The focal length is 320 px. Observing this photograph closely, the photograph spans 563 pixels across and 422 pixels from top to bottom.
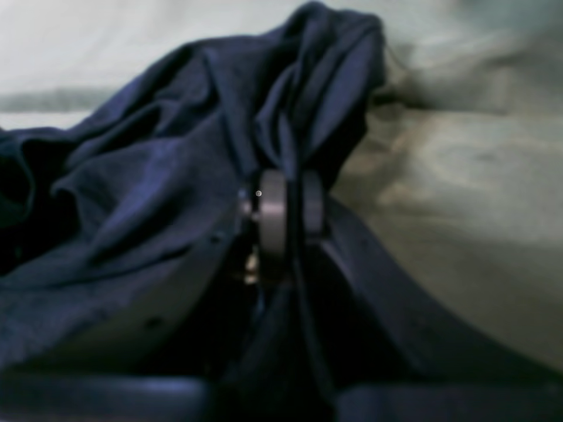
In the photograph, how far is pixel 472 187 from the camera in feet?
0.403

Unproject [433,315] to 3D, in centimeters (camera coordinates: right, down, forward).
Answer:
(2.9, 2.0, 6.0)

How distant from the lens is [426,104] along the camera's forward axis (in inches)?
5.29

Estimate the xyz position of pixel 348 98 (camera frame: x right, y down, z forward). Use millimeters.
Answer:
(24, -40, 113)

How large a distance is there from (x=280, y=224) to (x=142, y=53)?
0.530 feet

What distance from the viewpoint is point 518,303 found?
11.2cm

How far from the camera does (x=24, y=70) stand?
22.6 cm

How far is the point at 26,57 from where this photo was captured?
0.747 feet

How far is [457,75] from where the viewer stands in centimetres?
13.1

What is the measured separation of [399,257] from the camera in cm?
12.7

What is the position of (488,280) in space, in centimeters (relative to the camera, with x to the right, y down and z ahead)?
(7.6, 2.6, 11.6)

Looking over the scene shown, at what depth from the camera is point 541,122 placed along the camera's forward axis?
119 mm

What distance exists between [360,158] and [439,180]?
33 millimetres

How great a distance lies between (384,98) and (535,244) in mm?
81

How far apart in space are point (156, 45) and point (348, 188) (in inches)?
5.63

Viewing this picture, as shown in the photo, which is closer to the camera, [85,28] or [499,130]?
[499,130]

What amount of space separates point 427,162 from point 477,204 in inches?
0.96

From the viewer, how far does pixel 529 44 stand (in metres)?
0.124

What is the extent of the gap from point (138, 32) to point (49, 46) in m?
0.077

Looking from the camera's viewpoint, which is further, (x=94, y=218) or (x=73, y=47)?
(x=73, y=47)
